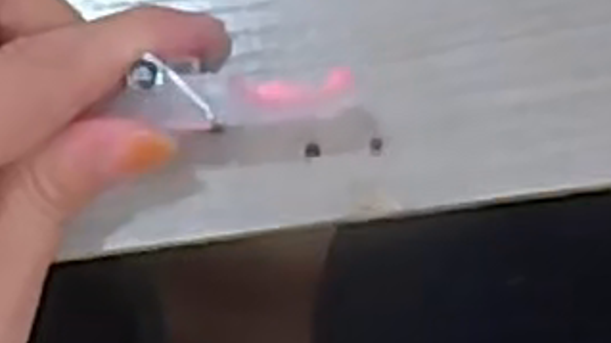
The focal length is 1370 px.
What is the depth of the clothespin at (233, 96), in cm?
27.5
